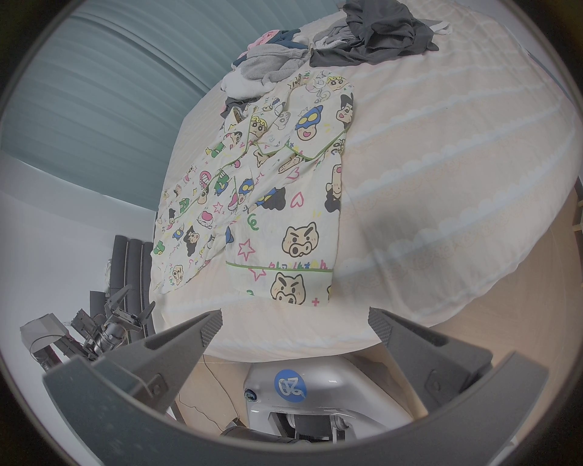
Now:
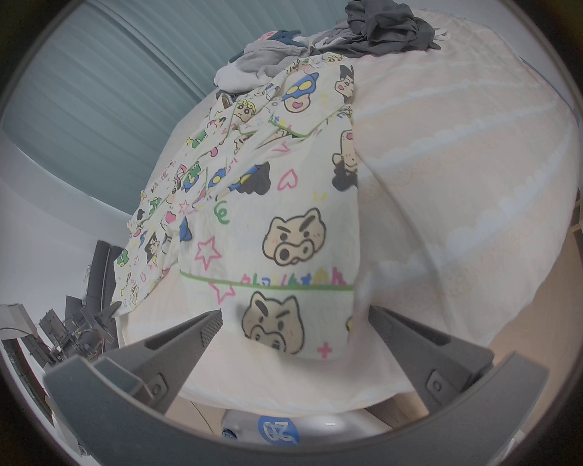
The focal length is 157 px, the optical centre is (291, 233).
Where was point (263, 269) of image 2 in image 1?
[282, 259]
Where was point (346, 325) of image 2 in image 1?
[327, 290]
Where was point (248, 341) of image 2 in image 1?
[274, 301]
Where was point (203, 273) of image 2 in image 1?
[244, 262]
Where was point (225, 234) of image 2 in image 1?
[256, 237]
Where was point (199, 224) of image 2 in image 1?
[238, 231]
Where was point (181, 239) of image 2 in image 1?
[227, 242]
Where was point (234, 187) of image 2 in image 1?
[260, 203]
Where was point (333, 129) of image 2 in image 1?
[327, 163]
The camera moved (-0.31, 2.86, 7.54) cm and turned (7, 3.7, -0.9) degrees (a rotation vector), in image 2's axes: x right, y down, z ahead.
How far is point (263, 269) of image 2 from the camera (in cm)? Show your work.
In image 1: (282, 259)
Lens distortion: small
Without the rotation = (282, 259) rotated by (-7, -3.7, 0.9) degrees = (271, 279)
Disparity in y = 279 − 269 = 10 px
Pixels from centre = 279 − 233 = 46 px
Depth = (focal length × move down − pixels from centre × move ahead) / disparity = (157 × 2.86 − 46 × 7.54) / 10 = (449.02 − 346.84) / 10 = 102.18 / 10 = 10.2 cm
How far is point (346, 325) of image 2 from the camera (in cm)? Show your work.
In image 1: (327, 290)
Lens distortion: too large to triangulate
Estimated depth ≈ 7.8 cm
